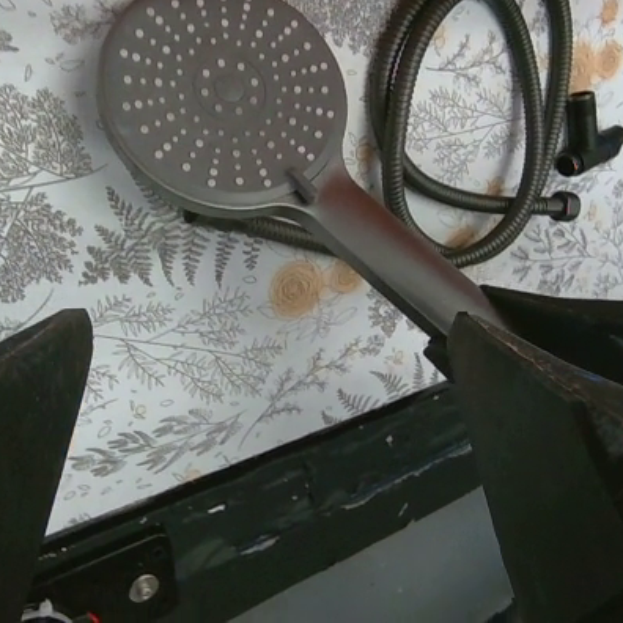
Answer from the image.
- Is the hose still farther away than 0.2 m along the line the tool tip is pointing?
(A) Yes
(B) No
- (A)
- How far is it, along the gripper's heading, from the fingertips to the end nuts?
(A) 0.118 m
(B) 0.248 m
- (B)
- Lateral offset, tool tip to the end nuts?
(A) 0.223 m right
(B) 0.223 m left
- (A)
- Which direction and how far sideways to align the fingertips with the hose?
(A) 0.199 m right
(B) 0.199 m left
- (A)
